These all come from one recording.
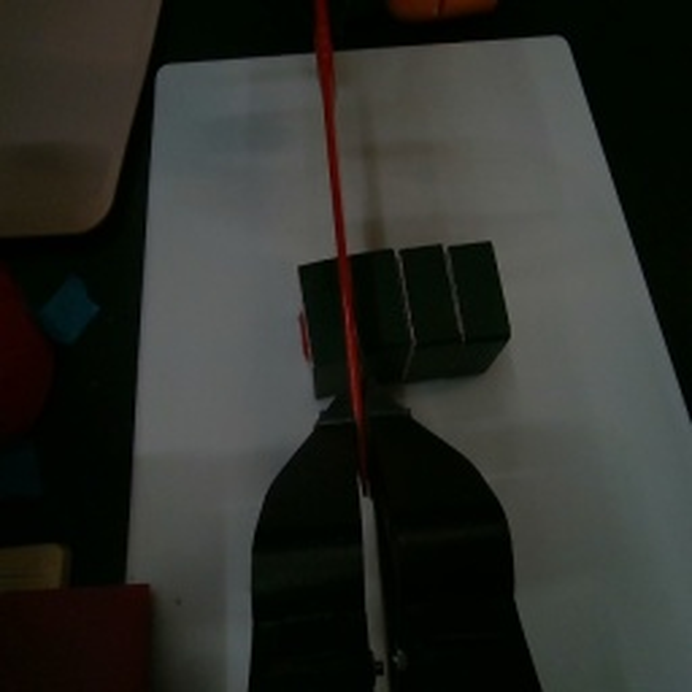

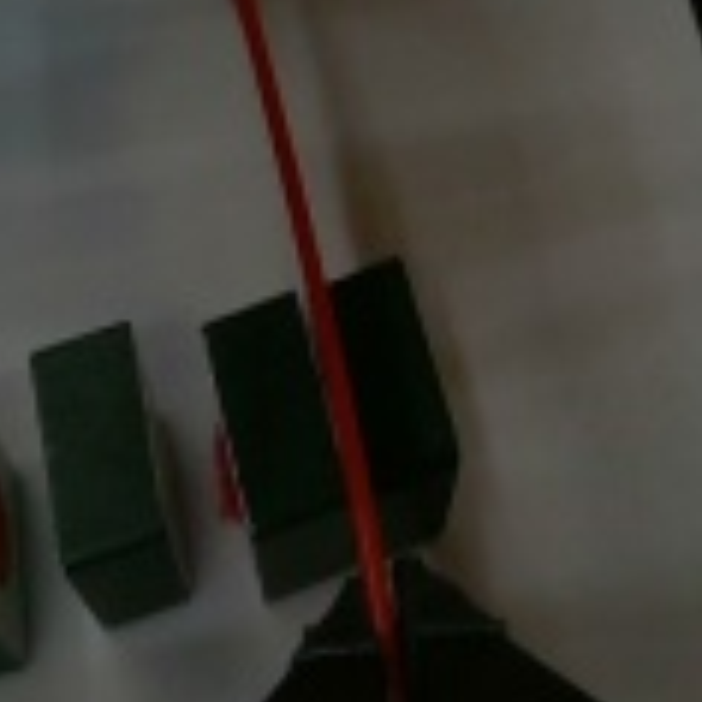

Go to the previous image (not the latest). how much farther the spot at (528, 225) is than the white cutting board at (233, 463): 3.9 centimetres
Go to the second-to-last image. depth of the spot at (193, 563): 18.2 centimetres
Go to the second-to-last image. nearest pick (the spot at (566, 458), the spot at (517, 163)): the spot at (566, 458)
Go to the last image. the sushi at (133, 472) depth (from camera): 17.2 centimetres
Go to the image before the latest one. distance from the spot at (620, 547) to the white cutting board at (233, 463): 18.0 centimetres
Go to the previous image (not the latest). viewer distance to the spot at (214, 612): 17.7 centimetres
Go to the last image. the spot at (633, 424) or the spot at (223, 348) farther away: the spot at (633, 424)
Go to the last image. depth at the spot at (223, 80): 24.6 centimetres
